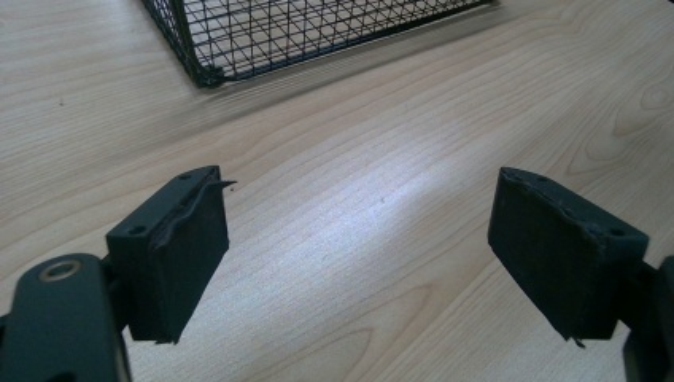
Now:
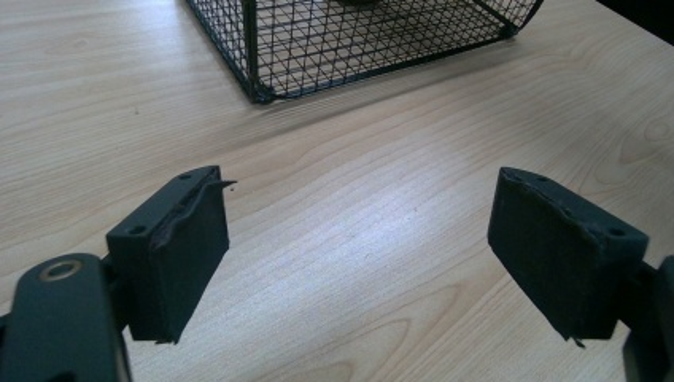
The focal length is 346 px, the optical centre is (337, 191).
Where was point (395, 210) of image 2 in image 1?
[358, 203]
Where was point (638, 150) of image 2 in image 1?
[634, 120]
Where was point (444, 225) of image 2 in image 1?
[415, 216]
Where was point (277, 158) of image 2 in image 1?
[224, 149]
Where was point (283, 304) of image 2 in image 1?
[226, 320]
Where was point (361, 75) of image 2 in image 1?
[323, 50]
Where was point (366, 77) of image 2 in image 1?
[329, 52]
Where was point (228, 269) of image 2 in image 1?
hidden
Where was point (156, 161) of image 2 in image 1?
[82, 159]
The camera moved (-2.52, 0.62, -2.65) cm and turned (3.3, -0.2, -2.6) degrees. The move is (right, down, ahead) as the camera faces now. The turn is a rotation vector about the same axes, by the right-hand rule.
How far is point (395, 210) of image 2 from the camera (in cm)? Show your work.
In image 1: (358, 203)
Lens distortion: small
Corrected for the turn = (358, 203) rotated by (-3.3, 0.2, 2.6) degrees = (358, 224)
Disparity in x = 358 - 395 = -37 px
Pixels from centre = 358 - 337 = 21 px
Depth = (focal length * move right - pixels from centre * move ahead) / disparity = (346 * (-2.52) - 21 * (-2.65)) / (-37) = (-871.92 - (-55.65)) / (-37) = -816.27 / (-37) = 22.1 cm
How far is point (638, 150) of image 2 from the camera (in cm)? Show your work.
In image 1: (634, 120)
Lens distortion: small
Corrected for the turn = (634, 120) rotated by (-3.3, 0.2, 2.6) degrees = (636, 154)
Disparity in y = 154 - 150 = 4 px, too small to triangulate
Depth ≈ 30.6 cm
